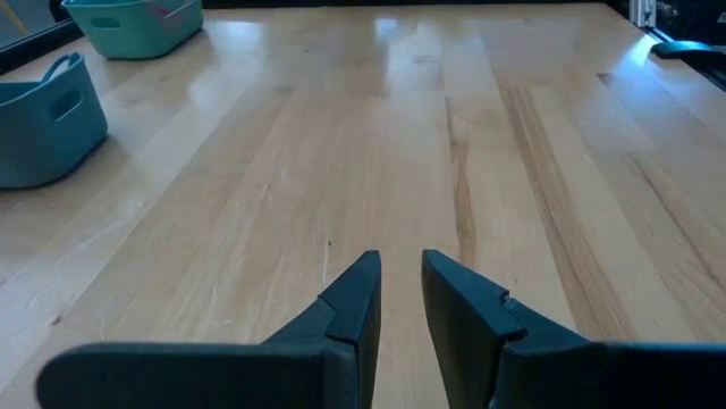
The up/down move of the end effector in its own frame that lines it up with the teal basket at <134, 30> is 10.3 centimeters up.
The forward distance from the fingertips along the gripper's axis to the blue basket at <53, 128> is 14.3 centimeters.
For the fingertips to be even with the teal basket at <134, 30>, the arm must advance 34.3 centimeters.
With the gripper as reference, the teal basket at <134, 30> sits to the left.
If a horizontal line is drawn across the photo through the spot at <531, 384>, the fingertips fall above it.
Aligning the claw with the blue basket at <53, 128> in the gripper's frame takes 21.4 centimeters to the left and 2.3 centimeters up.
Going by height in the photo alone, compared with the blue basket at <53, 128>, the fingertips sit lower.
